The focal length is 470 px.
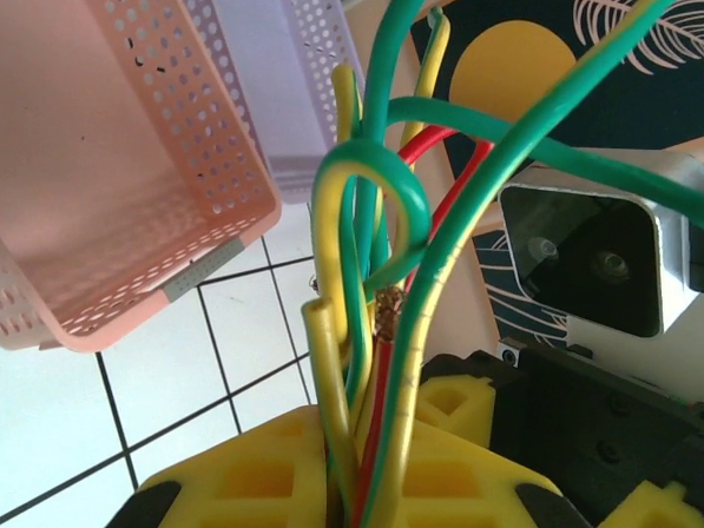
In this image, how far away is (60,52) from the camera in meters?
0.336

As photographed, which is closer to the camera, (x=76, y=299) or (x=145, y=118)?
(x=76, y=299)

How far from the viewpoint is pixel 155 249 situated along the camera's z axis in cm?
36.6

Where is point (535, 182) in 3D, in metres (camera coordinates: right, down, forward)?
(0.048, -0.021, 0.123)

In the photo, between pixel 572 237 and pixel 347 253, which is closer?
pixel 347 253

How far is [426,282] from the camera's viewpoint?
63mm

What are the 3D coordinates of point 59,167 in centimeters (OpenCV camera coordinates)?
(-20.3, -6.7, 31.6)

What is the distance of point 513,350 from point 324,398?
0.112m

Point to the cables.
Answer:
[373, 329]

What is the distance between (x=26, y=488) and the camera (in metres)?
0.260

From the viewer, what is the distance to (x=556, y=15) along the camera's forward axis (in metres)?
0.639

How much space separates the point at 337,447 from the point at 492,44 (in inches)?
29.04

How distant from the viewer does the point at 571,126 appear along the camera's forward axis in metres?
0.650

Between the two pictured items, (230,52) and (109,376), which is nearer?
(109,376)

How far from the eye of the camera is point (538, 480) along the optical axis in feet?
0.216

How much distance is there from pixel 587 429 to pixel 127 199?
1.118 ft

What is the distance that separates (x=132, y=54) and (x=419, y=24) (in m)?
0.501

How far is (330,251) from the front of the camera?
7.1 centimetres
